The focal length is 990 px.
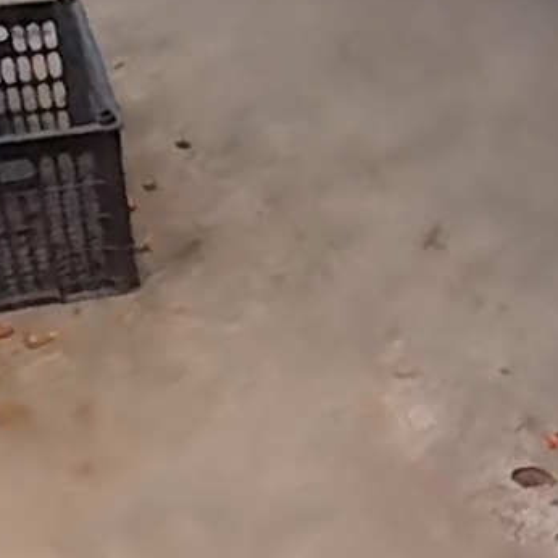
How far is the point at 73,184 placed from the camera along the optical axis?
1.434m

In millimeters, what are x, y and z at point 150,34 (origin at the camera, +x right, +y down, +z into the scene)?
(-309, -591, 2423)

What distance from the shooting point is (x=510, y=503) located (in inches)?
46.89

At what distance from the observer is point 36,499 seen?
1195 millimetres

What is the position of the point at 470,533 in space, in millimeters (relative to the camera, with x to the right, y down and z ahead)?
(224, 298, 1155)

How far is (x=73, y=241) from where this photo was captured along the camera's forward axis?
149.5 cm

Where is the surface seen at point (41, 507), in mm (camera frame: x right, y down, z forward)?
(-278, 268, 1184)

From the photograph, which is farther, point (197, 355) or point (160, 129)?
point (160, 129)

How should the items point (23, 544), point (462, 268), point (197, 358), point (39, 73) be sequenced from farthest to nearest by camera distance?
1. point (39, 73)
2. point (462, 268)
3. point (197, 358)
4. point (23, 544)

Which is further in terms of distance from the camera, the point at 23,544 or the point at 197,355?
the point at 197,355

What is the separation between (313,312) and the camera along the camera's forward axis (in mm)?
1515

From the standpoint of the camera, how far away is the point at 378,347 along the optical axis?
56.73 inches

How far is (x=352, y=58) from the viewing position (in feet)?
7.421

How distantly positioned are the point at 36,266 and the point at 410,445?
621mm

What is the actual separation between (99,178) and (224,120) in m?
0.584

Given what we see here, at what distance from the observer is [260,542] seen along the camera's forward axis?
3.765 feet

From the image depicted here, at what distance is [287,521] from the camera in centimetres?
116.7

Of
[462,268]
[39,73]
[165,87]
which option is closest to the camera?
[462,268]

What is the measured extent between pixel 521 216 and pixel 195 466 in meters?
0.784

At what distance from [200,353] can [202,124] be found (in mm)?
689

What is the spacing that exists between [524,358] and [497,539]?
339 mm

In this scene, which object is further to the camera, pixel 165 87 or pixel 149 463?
pixel 165 87

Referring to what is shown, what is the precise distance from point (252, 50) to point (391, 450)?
4.018ft
